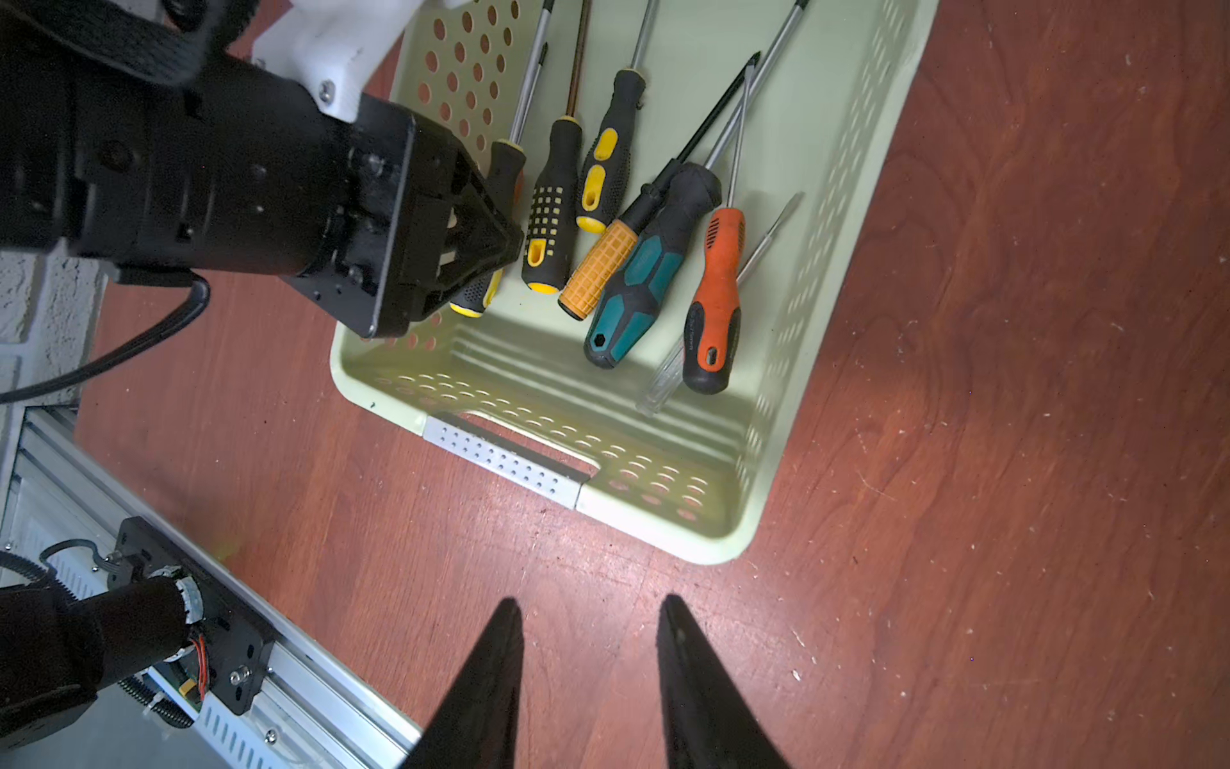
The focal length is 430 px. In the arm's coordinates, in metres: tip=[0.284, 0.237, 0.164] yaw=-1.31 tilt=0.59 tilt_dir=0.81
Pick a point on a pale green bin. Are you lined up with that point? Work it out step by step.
Pale green bin: at (681, 484)
Spot straight below the gripper: (653, 522)
Error right in the picture ≈ 0.005 m
Error up in the picture ≈ 0.005 m
Picture right, in the arm's axes = (cos(yaw), sin(yaw)) = (cos(-1.31), sin(-1.31)) = (0.258, -0.966)
Picture up, in the arm's axes = (-sin(yaw), cos(yaw)) = (0.966, 0.258)
Move = error right × picture right + error up × picture up = 0.005 × (0.258, -0.966) + 0.005 × (0.966, 0.258) = (0.006, -0.004) m
Target = tip + move = (0.284, 0.237) + (0.006, -0.004) = (0.290, 0.233) m
Distance to move = √(0.006² + (-0.004)²) = 0.007 m
Lined up (within 0.02 m)? 0.007 < 0.02, so yes
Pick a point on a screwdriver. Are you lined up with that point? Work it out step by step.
Screwdriver: at (608, 161)
Spot straight below the gripper: (653, 522)
Error right in the picture ≈ -0.035 m
Error up in the picture ≈ 0.164 m
Picture right, in the arm's axes = (cos(yaw), sin(yaw)) = (cos(-1.31), sin(-1.31)) = (0.258, -0.966)
Picture up, in the arm's axes = (-sin(yaw), cos(yaw)) = (0.966, 0.258)
Move = error right × picture right + error up × picture up = -0.035 × (0.258, -0.966) + 0.164 × (0.966, 0.258) = (0.149, 0.076) m
Target = tip + move = (0.284, 0.237) + (0.149, 0.076) = (0.433, 0.313) m
Distance to move = √(0.149² + 0.076²) = 0.167 m
Lined up (within 0.02 m)? 0.167 ≥ 0.02, so no
